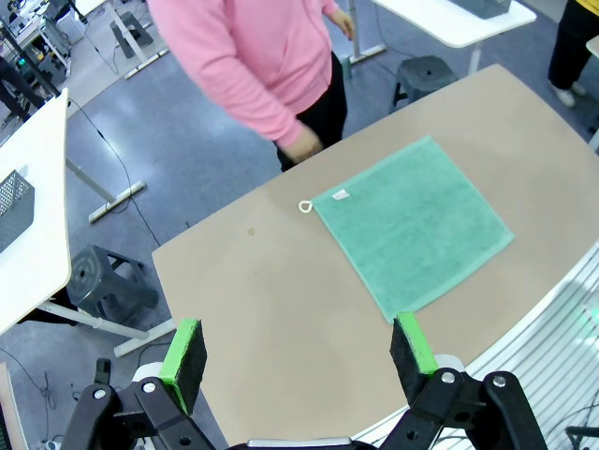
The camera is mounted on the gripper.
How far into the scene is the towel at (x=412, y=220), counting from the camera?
72.3 centimeters, roughly.
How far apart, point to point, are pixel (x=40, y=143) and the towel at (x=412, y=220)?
~157.0 centimeters
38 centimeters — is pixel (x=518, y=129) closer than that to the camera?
nope
